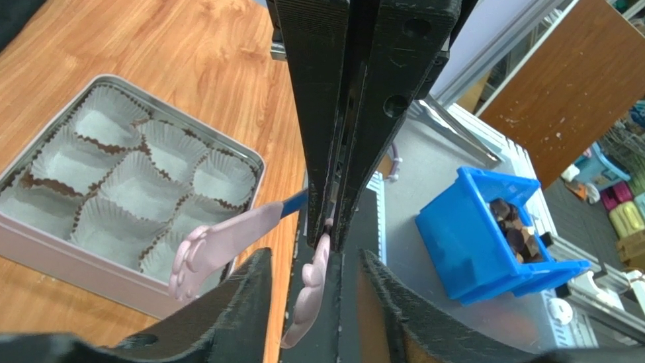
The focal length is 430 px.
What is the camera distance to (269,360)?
38.5 centimetres

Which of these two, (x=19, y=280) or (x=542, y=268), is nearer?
(x=19, y=280)

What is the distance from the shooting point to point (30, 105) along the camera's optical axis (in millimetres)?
405

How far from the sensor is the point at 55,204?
0.339 m

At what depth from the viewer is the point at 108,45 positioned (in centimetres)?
50.7

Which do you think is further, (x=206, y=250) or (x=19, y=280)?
(x=19, y=280)

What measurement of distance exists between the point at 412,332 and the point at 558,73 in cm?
256.6

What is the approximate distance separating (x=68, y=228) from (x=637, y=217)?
4.012 m

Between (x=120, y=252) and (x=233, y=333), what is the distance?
31.6cm

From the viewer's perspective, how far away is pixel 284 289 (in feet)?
1.445

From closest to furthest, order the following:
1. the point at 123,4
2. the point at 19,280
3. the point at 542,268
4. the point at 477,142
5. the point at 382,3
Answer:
the point at 382,3 < the point at 19,280 < the point at 542,268 < the point at 123,4 < the point at 477,142

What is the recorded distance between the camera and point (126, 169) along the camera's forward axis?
38.4cm

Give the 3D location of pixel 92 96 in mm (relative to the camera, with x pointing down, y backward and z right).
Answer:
(-79, -400, -215)

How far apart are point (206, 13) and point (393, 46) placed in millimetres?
601

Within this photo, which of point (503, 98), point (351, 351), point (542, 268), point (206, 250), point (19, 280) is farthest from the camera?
point (503, 98)

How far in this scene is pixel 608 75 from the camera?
2259 mm

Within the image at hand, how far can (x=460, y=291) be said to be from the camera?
55.6 cm

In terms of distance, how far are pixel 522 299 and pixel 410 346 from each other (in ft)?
2.261

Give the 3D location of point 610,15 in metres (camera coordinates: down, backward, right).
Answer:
(-0.786, -2.094, 1.370)

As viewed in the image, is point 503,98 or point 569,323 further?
point 503,98

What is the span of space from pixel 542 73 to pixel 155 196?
2352mm

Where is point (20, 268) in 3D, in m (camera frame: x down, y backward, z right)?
(0.066, -0.318, -0.231)

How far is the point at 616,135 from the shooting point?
348.8 centimetres
